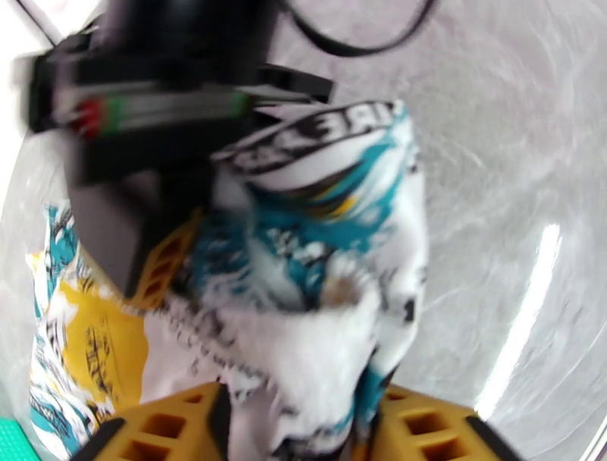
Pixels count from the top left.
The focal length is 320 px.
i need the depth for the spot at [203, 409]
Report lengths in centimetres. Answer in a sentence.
The spot at [203, 409] appears at a camera distance of 7.0 cm.
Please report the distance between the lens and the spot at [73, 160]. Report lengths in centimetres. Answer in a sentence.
The distance between the lens and the spot at [73, 160] is 4.3 cm.
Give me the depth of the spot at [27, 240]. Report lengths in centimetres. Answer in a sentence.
The spot at [27, 240] lies at roughly 26.3 cm from the camera.
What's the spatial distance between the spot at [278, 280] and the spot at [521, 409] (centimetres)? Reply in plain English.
Straight-line distance, the spot at [278, 280] to the spot at [521, 409]: 16.1 cm.
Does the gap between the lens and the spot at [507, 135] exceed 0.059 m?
Yes.
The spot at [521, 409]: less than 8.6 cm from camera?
No.
